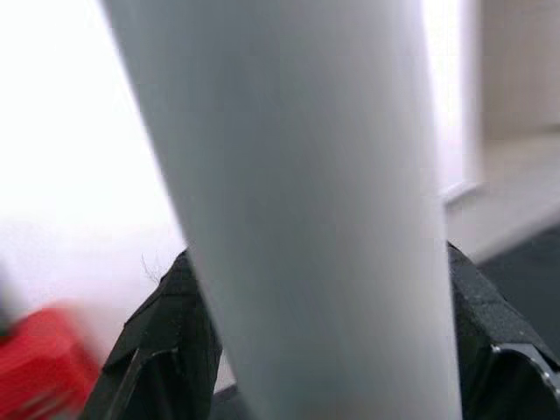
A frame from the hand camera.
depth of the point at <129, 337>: 6.4 centimetres
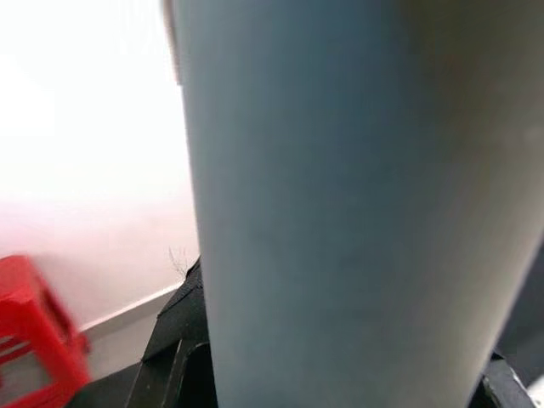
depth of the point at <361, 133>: 3.9 centimetres
